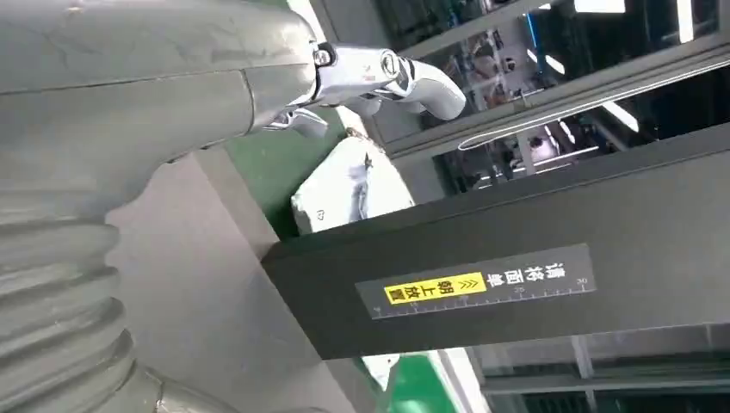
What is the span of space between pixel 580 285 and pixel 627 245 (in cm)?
4.1

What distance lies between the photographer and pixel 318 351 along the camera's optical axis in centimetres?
36.9

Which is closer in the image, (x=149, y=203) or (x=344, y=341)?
(x=149, y=203)

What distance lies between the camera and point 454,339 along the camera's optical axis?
31.4cm

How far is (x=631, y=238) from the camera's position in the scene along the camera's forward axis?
233 millimetres

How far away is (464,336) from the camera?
12.18 inches

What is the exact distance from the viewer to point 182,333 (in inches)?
9.64

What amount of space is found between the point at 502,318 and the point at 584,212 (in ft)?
0.35

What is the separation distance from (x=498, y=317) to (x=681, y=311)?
11.9cm

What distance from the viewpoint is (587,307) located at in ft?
0.87

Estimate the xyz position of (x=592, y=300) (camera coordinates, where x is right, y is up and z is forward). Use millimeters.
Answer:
(158, -66, 261)

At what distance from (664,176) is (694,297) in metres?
0.09

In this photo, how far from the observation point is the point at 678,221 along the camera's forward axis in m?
0.22

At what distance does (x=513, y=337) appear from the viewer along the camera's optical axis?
29.6cm

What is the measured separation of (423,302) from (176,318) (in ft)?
0.60

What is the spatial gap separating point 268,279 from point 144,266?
11.8 cm

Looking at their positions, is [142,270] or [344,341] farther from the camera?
[344,341]

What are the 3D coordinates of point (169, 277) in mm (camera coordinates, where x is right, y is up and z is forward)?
(-136, -47, 246)

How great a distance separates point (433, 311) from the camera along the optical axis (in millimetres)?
304

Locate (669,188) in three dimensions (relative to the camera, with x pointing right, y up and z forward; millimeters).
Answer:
(175, 11, 214)
